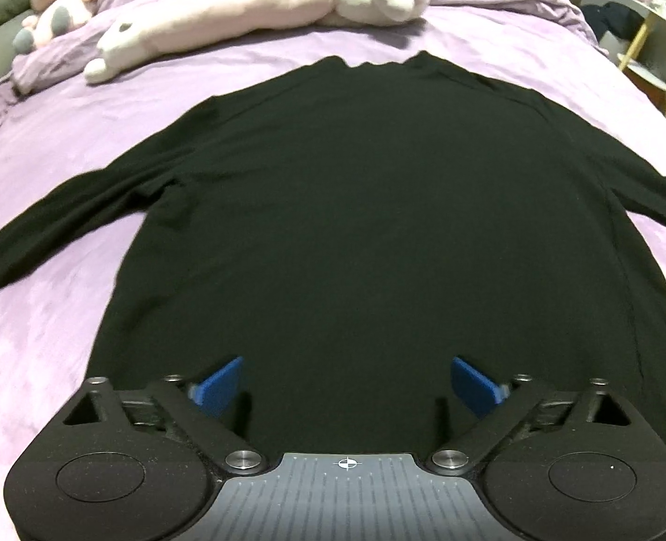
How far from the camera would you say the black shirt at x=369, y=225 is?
The depth of the black shirt at x=369, y=225 is 9.2 inches.

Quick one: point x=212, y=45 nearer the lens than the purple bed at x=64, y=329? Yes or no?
no

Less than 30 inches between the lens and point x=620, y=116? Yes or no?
yes

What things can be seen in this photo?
Black long-sleeved top, purple bedding, plush toys, gripper

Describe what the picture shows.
A black long-sleeved top is spread out on a light purple bed with plush toys at the far side, seen from above a gripper with blue-tipped fingers.

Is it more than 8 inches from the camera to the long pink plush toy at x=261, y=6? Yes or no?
yes

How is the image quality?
The picture is well lit but a little soft and grainy, and the dark fabric shows little detail.

